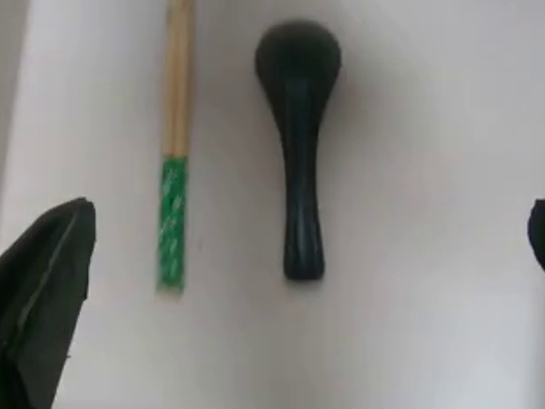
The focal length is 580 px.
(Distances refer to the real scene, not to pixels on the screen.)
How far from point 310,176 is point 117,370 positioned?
0.500 ft

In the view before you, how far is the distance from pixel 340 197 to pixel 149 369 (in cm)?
14.3

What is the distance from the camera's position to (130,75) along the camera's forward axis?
33.5 cm

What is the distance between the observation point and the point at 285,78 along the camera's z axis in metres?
0.31

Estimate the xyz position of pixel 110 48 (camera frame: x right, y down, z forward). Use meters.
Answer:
(-0.093, -0.089, 0.337)

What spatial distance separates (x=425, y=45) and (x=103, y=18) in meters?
0.18

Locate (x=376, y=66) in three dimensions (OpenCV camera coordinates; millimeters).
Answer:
(58, -77, 327)

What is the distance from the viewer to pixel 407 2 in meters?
0.33

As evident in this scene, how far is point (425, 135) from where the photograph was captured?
321 mm

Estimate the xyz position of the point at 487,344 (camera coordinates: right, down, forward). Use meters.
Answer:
(0.116, 0.076, 0.309)

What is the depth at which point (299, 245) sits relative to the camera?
0.31m

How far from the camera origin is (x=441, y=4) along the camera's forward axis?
12.83 inches

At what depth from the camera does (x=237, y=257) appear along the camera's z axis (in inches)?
12.65

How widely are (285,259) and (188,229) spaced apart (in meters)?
0.06

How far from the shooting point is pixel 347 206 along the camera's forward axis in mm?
320

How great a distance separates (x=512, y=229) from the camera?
0.31 meters

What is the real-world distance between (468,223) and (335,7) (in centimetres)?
14.2

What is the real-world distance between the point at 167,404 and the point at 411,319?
5.61 inches
